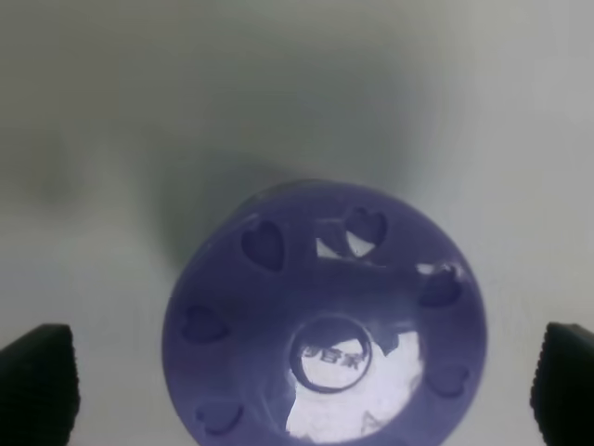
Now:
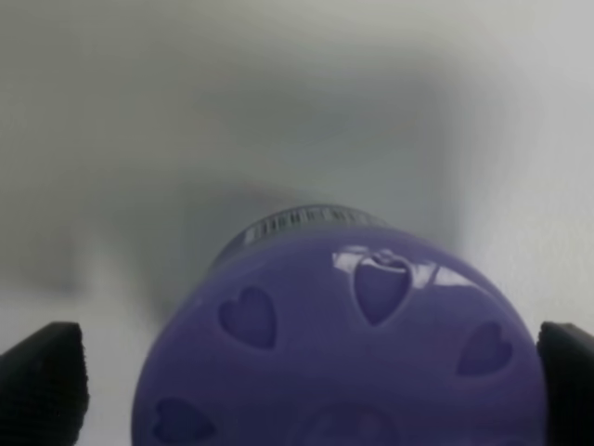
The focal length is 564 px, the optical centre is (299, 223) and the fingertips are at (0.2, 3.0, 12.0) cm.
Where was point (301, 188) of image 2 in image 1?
[303, 168]
